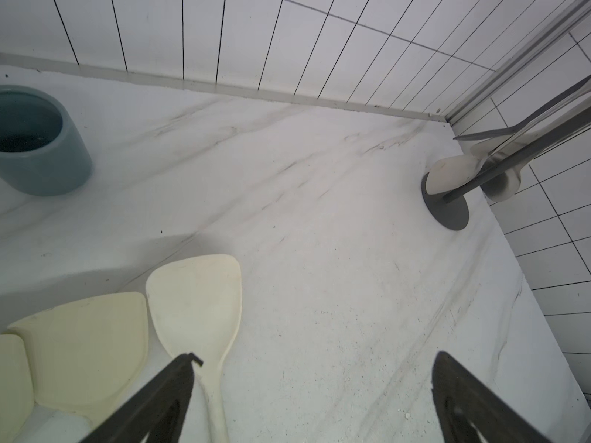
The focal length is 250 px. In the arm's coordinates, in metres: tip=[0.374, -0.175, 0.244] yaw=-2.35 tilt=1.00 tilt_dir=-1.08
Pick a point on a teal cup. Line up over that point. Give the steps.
Teal cup: at (11, 123)
Spot straight below the gripper: (219, 358)
Error right in the image ~ -0.232 m
Error up in the image ~ 0.195 m
Image right, in the arm's axes = (cos(yaw), sin(yaw)) = (cos(-2.35), sin(-2.35)) = (-0.703, -0.711)
Image up, in the arm's axes = (-sin(yaw), cos(yaw)) = (0.711, -0.703)
Move = error right * image right + error up * image up = -0.232 * (-0.703, -0.711) + 0.195 * (0.711, -0.703) = (0.302, 0.028) m
New position = tip + move = (0.374, -0.175) + (0.302, 0.028) = (0.676, -0.147) m
Distance to move = sqrt(0.302**2 + 0.028**2) = 0.303 m
Lined up already (within 0.02 m)? 0.303 >= 0.02, so no
